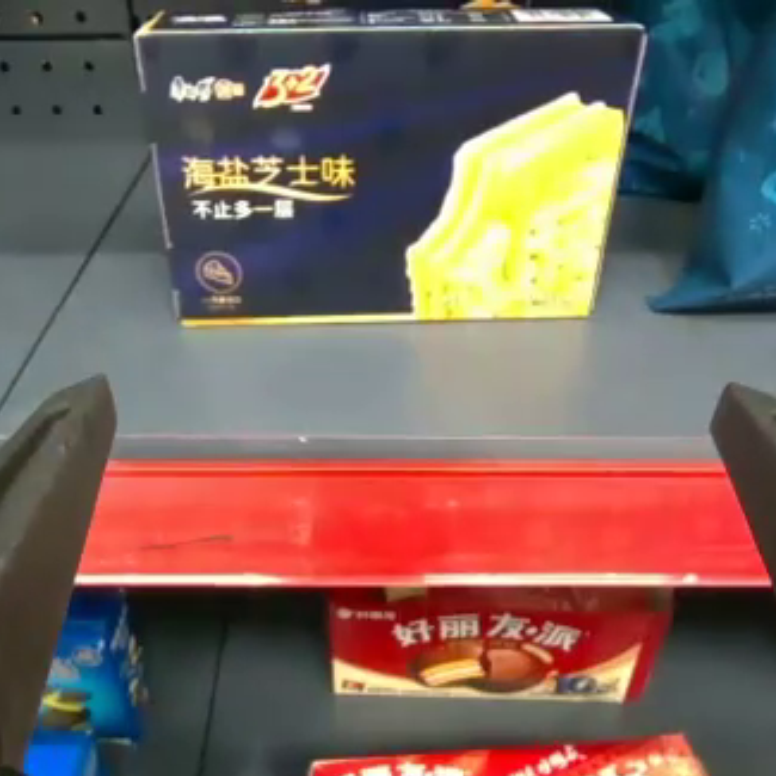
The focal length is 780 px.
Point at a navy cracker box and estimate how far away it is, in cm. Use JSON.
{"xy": [385, 144], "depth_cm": 26.0}
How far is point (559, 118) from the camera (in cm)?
25.5
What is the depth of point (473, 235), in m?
0.279
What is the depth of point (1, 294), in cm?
32.4
